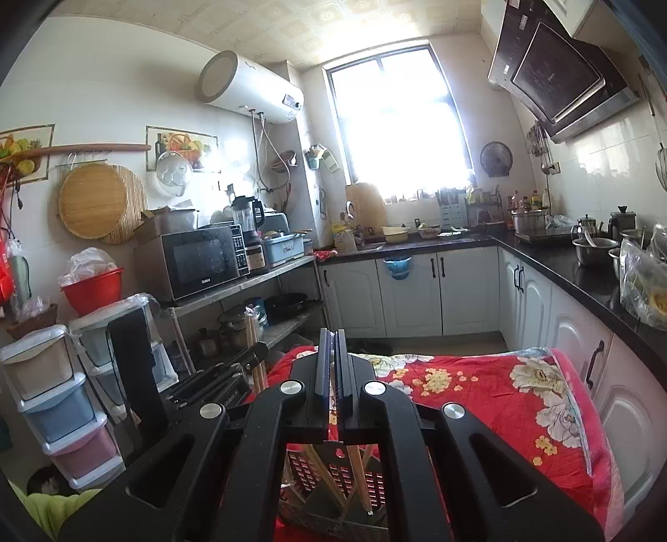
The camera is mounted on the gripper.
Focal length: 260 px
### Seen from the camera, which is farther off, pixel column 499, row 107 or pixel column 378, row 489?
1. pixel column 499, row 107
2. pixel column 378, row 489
1. pixel column 499, row 107

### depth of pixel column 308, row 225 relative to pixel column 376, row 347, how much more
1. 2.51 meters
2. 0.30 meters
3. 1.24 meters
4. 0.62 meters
2. 0.30 meters

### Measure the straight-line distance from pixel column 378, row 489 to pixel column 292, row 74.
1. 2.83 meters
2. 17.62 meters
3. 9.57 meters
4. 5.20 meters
1. 2.83 meters

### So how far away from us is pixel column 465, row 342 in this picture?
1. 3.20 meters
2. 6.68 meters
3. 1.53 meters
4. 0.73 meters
3. 1.53 meters

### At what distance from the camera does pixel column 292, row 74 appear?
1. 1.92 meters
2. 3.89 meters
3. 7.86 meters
1. 1.92 meters

